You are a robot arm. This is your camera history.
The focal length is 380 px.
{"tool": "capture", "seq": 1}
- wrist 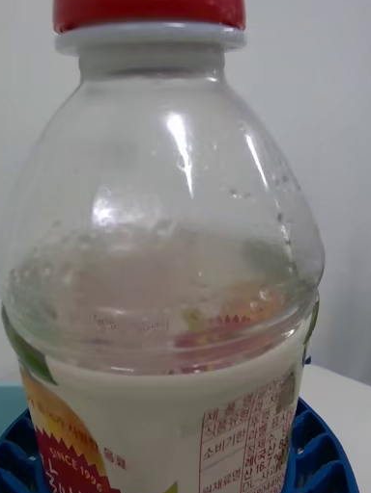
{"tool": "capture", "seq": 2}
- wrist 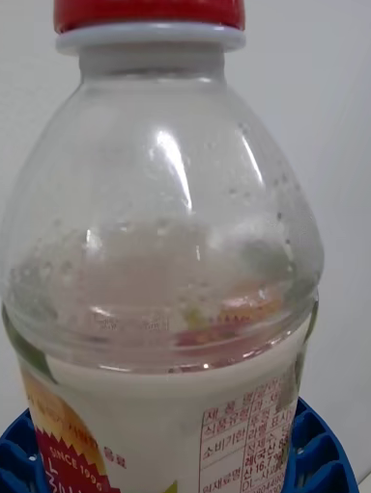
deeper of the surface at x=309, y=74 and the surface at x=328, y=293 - The surface at x=328, y=293.
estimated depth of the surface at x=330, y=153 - 347 mm.
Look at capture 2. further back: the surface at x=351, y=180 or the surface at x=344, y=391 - The surface at x=344, y=391.
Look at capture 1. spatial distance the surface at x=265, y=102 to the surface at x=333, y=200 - 298 mm.
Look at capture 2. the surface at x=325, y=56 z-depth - 317 mm.
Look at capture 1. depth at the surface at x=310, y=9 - 623 mm.
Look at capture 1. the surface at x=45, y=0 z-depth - 358 mm.
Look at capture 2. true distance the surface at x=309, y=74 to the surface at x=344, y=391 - 346 mm.
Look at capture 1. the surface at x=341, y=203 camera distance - 821 mm.
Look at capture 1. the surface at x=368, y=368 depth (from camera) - 1137 mm.
